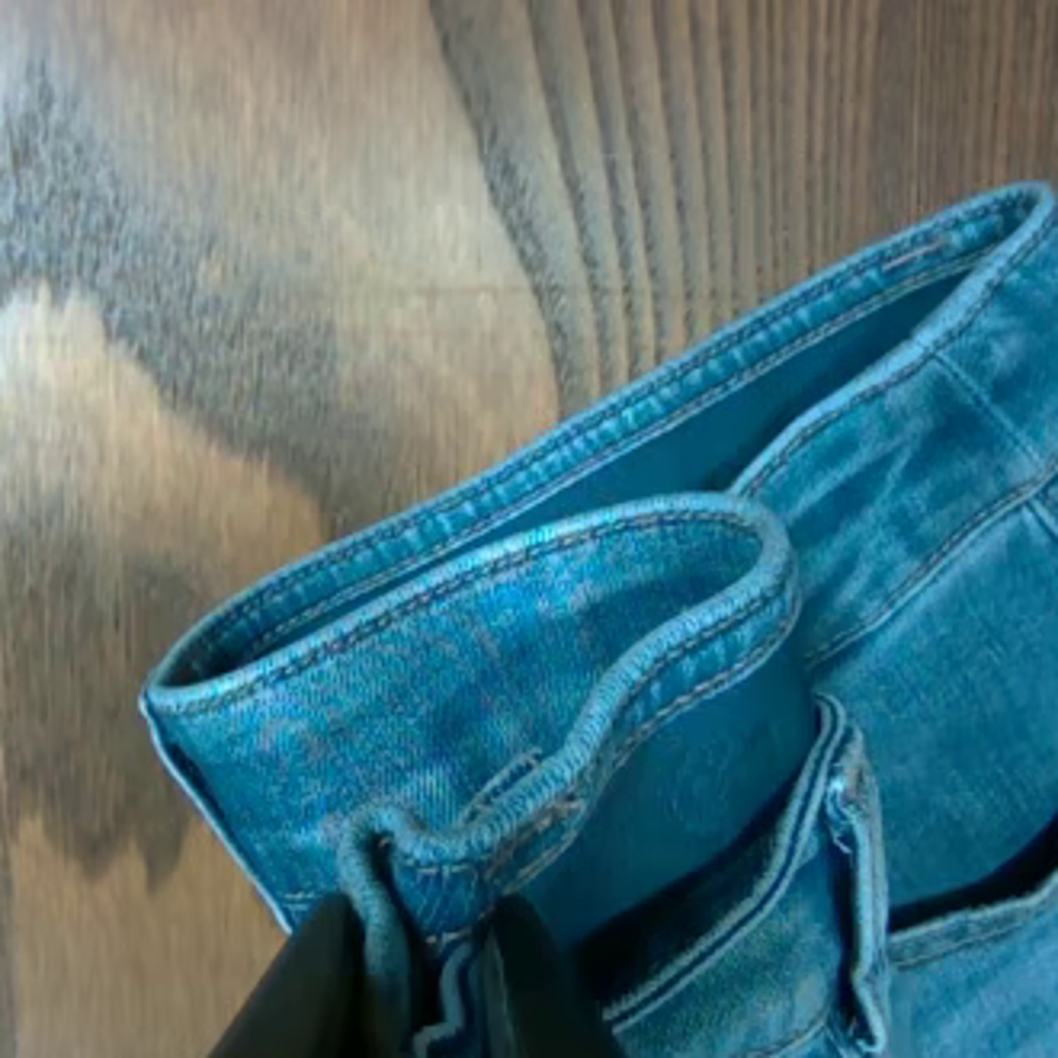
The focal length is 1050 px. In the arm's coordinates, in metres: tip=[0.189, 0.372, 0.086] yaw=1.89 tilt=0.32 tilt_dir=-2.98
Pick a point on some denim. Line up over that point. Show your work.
Denim: pixel (831, 684)
Going straight down, the gripper lands at: (398, 687)
Error right in the picture ≈ 0.079 m
Error up in the picture ≈ 0.001 m
Picture right, in the arm's axes = (cos(yaw), sin(yaw)) = (cos(1.89), sin(1.89)) = (-0.314, 0.949)
Picture up, in the arm's axes = (-sin(yaw), cos(yaw)) = (-0.949, -0.314)
Move = error right × picture right + error up × picture up = 0.079 × (-0.314, 0.949) + 0.001 × (-0.949, -0.314) = (-0.026, 0.075) m
Goal = tip + move = (0.189, 0.372) + (-0.026, 0.075) = (0.163, 0.447) m
Length of the move = √((-0.026)² + 0.075²) = 0.079 m
Lined up before the move (within 0.02 m)? 0.079 ≥ 0.02, so no
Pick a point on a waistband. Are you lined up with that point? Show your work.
Waistband: pixel (889, 444)
Going straight down, the gripper lands at: (398, 687)
Error right in the picture ≈ 0.087 m
Error up in the picture ≈ 0.045 m
Picture right, in the arm's axes = (cos(yaw), sin(yaw)) = (cos(1.89), sin(1.89)) = (-0.314, 0.949)
Picture up, in the arm's axes = (-sin(yaw), cos(yaw)) = (-0.949, -0.314)
Move = error right × picture right + error up × picture up = 0.087 × (-0.314, 0.949) + 0.045 × (-0.949, -0.314) = (-0.070, 0.068) m
Goal = tip + move = (0.189, 0.372) + (-0.070, 0.068) = (0.119, 0.440) m
Length of the move = √((-0.070)² + 0.068²) = 0.098 m
Lined up (within 0.02 m)? 0.098 ≥ 0.02, so no
